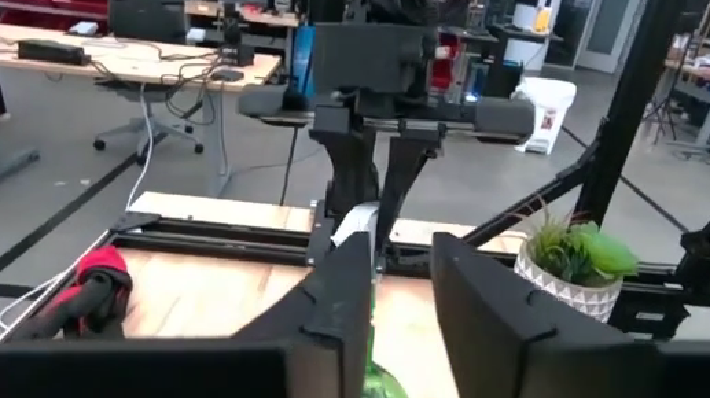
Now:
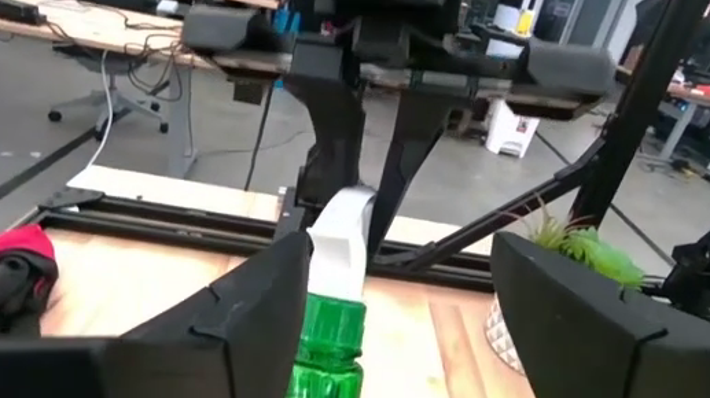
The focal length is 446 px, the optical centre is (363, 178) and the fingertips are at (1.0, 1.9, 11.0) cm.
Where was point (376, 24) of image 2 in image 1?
[369, 97]
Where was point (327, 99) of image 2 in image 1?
[340, 145]
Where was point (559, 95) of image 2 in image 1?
[503, 132]
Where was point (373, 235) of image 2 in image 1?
[378, 243]
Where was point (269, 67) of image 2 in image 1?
[298, 121]
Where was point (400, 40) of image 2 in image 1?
[385, 105]
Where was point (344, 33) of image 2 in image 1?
[349, 98]
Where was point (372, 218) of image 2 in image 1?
[377, 229]
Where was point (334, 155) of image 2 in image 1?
[346, 182]
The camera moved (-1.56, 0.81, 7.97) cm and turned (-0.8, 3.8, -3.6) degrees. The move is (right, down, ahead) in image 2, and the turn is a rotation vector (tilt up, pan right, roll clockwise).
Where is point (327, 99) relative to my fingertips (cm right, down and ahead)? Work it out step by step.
Same point in image 1: (340, 145)
Lens distortion: small
With the camera's turn undone = (340, 145) rotated by (0.8, -3.8, 3.6) degrees = (313, 136)
Disparity in y = 136 - 99 = 37 px
Pixels from centre = 136 - 178 = -42 px
Depth = (focal length × move down - pixels from centre × move ahead) / disparity = (446 × 0.81 - (-42) × 7.97) / 37 = (361.26 - (-334.74)) / 37 = 696 / 37 = 18.8 cm
Right of the camera = (x - centre x) × depth / focal length = (327 - 363) × 18.8 / 446 = -1.5 cm
Down from the camera = (y - centre y) × depth / focal length = (99 - 178) × 18.8 / 446 = -3.3 cm
From the fingertips = (right, down, depth) - fingertips = (-1.5, -3.3, 18.8) - (1.0, 1.9, 11.0) = (-2.5, -5.2, 7.8) cm
Is that point where the fingertips would close? no
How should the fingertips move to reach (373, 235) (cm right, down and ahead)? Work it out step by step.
Same point in image 1: (378, 243)
Lens distortion: small
With the camera's turn undone = (378, 243) rotated by (0.8, -3.8, 3.6) degrees = (345, 237)
Disparity in x = 345 - 373 = -28 px
Pixels from centre = 345 - 363 = -18 px
Depth = (focal length × move right - pixels from centre × move ahead) / disparity = (446 × (-1.56) - (-18) × 7.97) / (-28) = (-695.76 - (-143.46)) / (-28) = -552.3 / (-28) = 19.7 cm
Right of the camera = (x - centre x) × depth / focal length = (373 - 363) × 19.7 / 446 = 0.4 cm
Down from the camera = (y - centre y) × depth / focal length = (235 - 178) × 19.7 / 446 = 2.5 cm
From the fingertips = (right, down, depth) - fingertips = (0.4, 2.5, 19.7) - (1.0, 1.9, 11.0) = (-0.6, 0.6, 8.7) cm
Is that point where the fingertips would close? no
